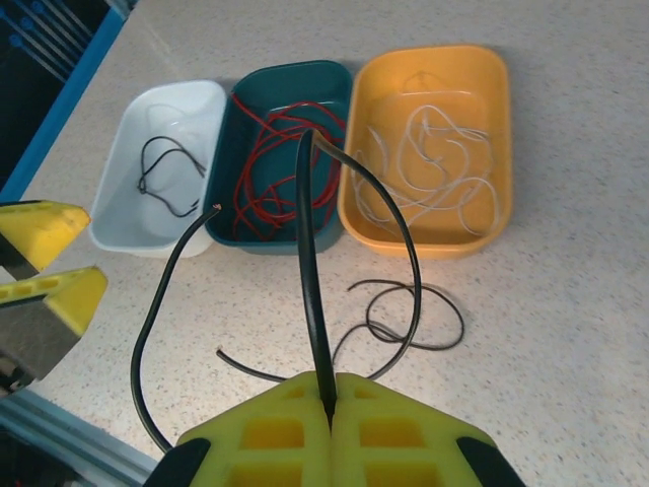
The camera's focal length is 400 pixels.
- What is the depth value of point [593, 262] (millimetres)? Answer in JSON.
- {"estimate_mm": 384}
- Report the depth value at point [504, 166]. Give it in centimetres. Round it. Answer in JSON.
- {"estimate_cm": 38}
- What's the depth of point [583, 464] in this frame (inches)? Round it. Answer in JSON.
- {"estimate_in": 13}
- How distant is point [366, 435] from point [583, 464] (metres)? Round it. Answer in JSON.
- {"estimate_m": 0.37}
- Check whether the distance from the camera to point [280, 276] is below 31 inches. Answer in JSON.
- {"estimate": true}
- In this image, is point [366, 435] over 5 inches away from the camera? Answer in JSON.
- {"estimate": false}
